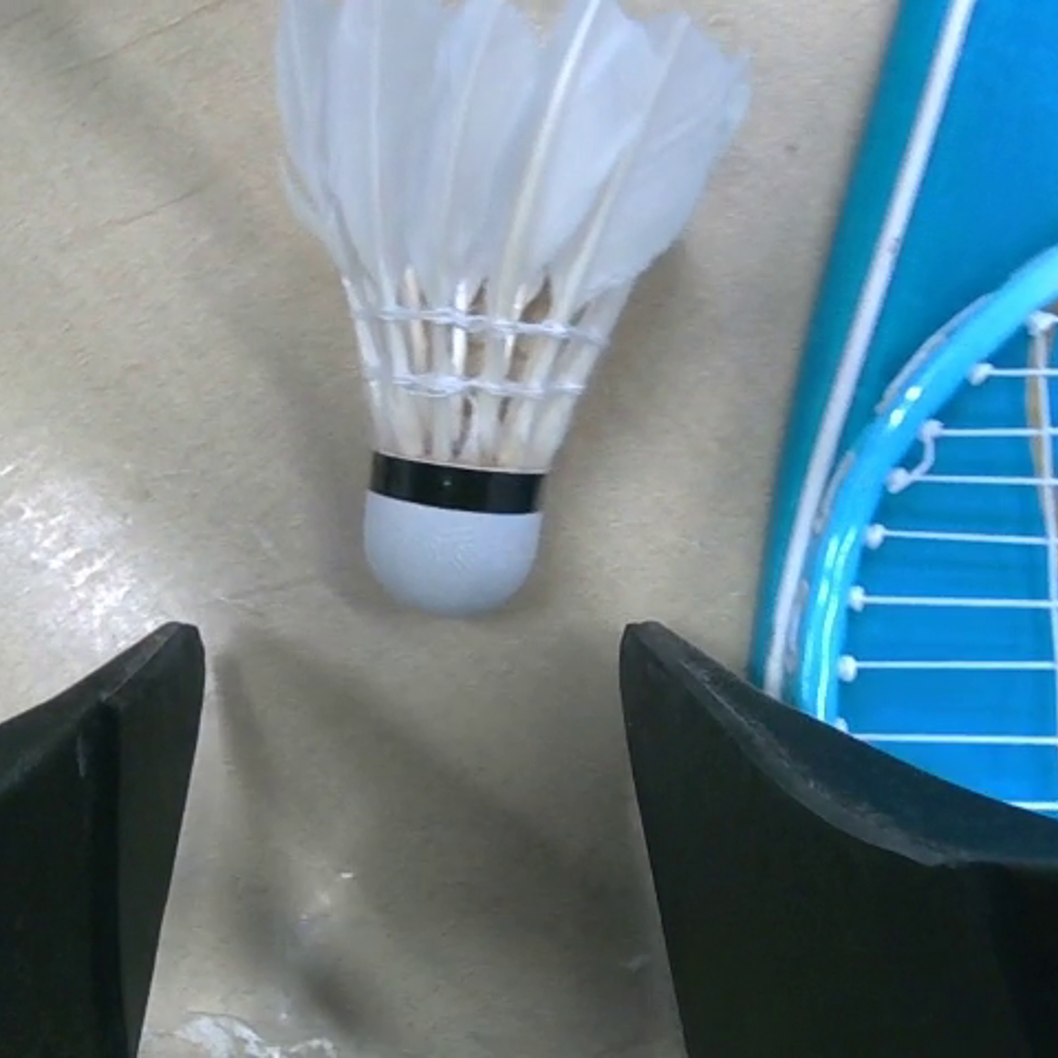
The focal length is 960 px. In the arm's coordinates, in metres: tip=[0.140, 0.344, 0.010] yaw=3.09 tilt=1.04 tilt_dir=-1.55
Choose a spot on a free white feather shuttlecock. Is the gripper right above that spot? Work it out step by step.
Free white feather shuttlecock: pixel (503, 148)
Going straight down, the gripper lands at: (417, 643)
Gap right in the picture ≈ 0.017 m
Gap up in the picture ≈ 0.056 m
Picture right, in the arm's axes = (cos(yaw), sin(yaw)) = (cos(3.09), sin(3.09)) = (-0.999, 0.052)
Picture up, in the arm's axes = (-sin(yaw), cos(yaw)) = (-0.052, -0.999)
Move = gap right × picture right + gap up × picture up = 0.017 × (-0.999, 0.052) + 0.056 × (-0.052, -0.999) = (-0.020, -0.055) m
Target = tip + move = (0.140, 0.344) + (-0.020, -0.055) = (0.120, 0.289) m
Length of the move = √((-0.020)² + (-0.055)²) = 0.059 m
Lined up (within 0.02 m)? 0.059 ≥ 0.02, so no
